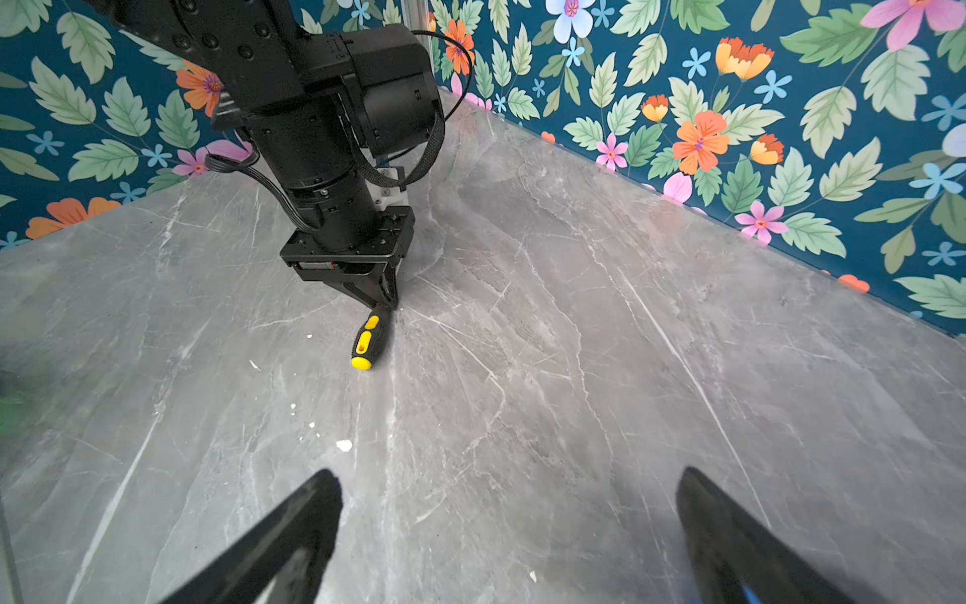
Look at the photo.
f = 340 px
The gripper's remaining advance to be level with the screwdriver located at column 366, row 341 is 8.1 in.
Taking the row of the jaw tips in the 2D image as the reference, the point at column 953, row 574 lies below it.
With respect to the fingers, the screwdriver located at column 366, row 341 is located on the left.
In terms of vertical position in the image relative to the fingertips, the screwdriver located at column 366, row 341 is further up.
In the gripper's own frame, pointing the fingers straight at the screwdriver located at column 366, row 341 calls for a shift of 5.0 in to the left and 3.8 in down.
